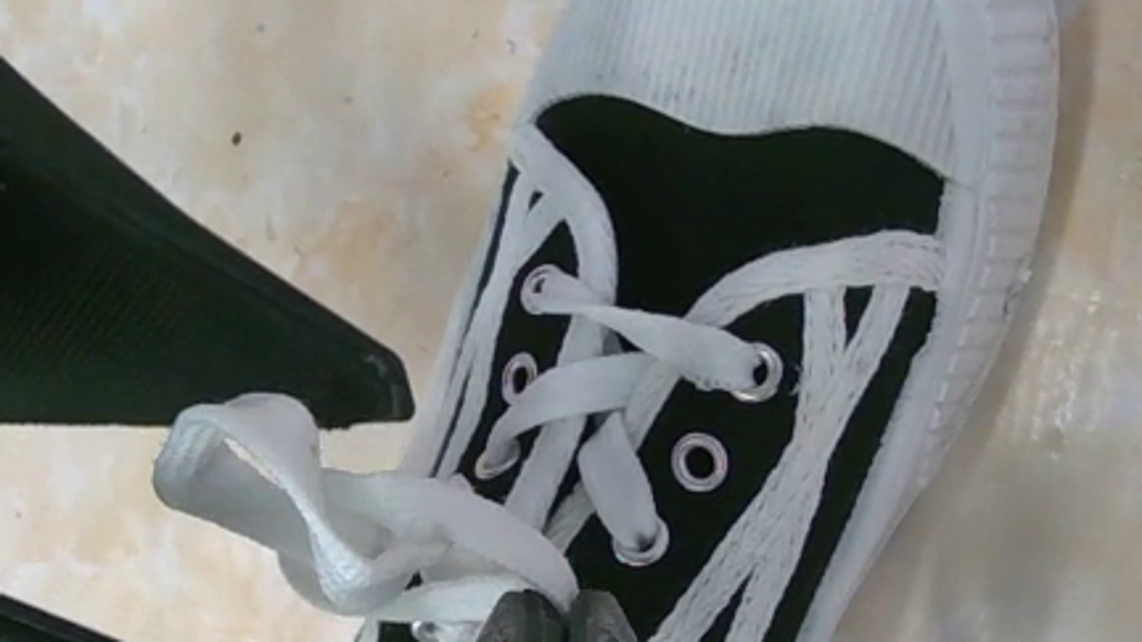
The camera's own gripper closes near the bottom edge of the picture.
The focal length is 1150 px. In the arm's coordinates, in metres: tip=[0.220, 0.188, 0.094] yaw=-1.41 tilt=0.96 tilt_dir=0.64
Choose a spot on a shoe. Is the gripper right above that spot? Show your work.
Shoe: at (730, 310)
Going straight down, the gripper lands at: (661, 587)
Error right in the image ~ 0.009 m
Error up in the image ~ 0.041 m
Image right, in the arm's axes = (cos(yaw), sin(yaw)) = (cos(-1.41), sin(-1.41)) = (0.160, -0.987)
Image up, in the arm's axes = (-sin(yaw), cos(yaw)) = (0.987, 0.160)
Move = error right * image right + error up * image up = 0.009 * (0.160, -0.987) + 0.041 * (0.987, 0.160) = (0.042, -0.002) m
Target = tip + move = (0.220, 0.188) + (0.042, -0.002) = (0.262, 0.186) m
Length of the move = sqrt(0.042**2 + (-0.002)**2) = 0.042 m
Lined up (within 0.02 m)? 0.042 >= 0.02, so no
